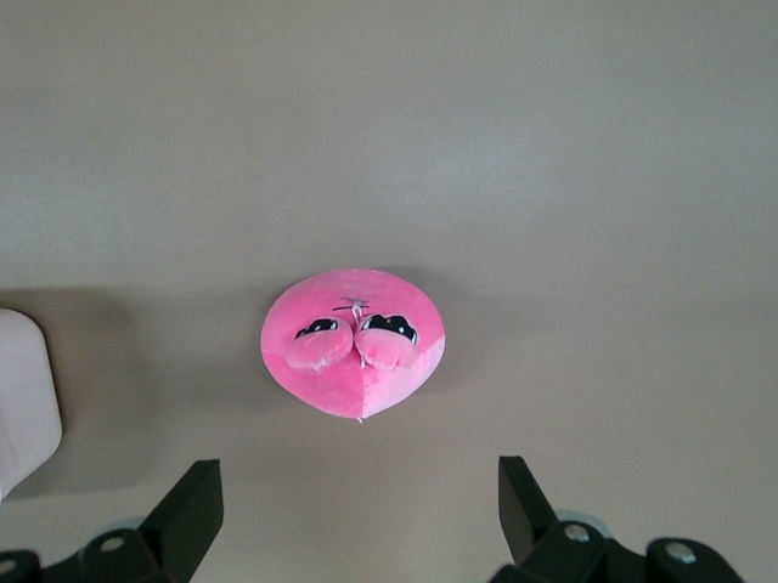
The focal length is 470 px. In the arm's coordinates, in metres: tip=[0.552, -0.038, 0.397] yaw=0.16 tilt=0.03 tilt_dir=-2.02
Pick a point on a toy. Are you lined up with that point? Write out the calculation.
Toy: pixel (353, 337)
Where the gripper would land: (381, 325)
Error right in the picture: about -0.024 m
Error up in the picture: about -0.010 m
Picture right, in the arm's axes = (cos(yaw), sin(yaw)) = (cos(0.16), sin(0.16)) = (0.987, 0.159)
Picture up, in the arm's axes = (-sin(yaw), cos(yaw)) = (-0.159, 0.987)
Move = error right * picture right + error up * picture up = -0.024 * (0.987, 0.159) + (-0.010) * (-0.159, 0.987) = (-0.022, -0.014) m
New position = tip + move = (0.552, -0.038) + (-0.022, -0.014) = (0.530, -0.052) m
Length of the move = sqrt((-0.022)^2 + (-0.014)^2) = 0.026 m
Lined up (within 0.02 m)? 0.026 >= 0.02, so no
